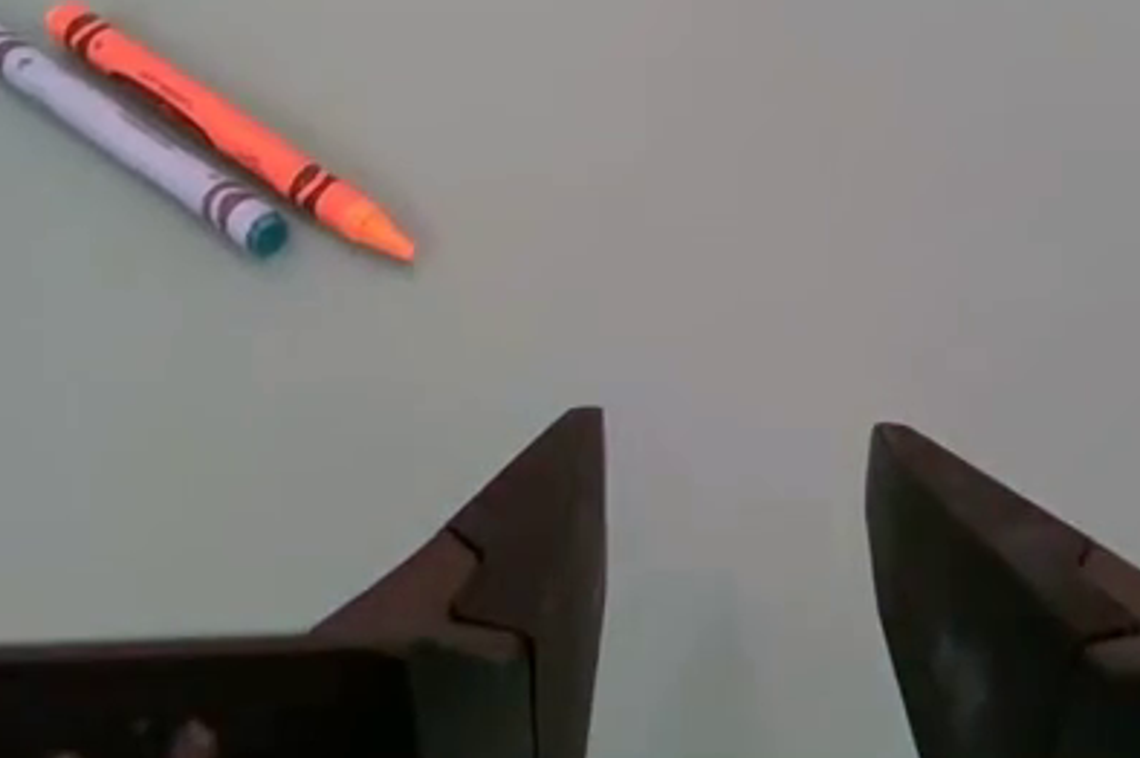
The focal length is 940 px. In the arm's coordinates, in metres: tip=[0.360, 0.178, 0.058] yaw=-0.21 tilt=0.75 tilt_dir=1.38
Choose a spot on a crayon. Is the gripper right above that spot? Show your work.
Crayon: pixel (203, 114)
Going straight down, the gripper lands at: (727, 534)
Gap right in the picture ≈ -0.098 m
Gap up in the picture ≈ 0.076 m
Picture right, in the arm's axes = (cos(yaw), sin(yaw)) = (cos(-0.21), sin(-0.21)) = (0.978, -0.208)
Picture up, in the arm's axes = (-sin(yaw), cos(yaw)) = (0.208, 0.978)
Move = gap right × picture right + gap up × picture up = -0.098 × (0.978, -0.208) + 0.076 × (0.208, 0.978) = (-0.080, 0.095) m
Target = tip + move = (0.360, 0.178) + (-0.080, 0.095) = (0.280, 0.273) m
Length of the move = √((-0.080)² + 0.095²) = 0.124 m
Lined up (within 0.02 m)? 0.124 ≥ 0.02, so no
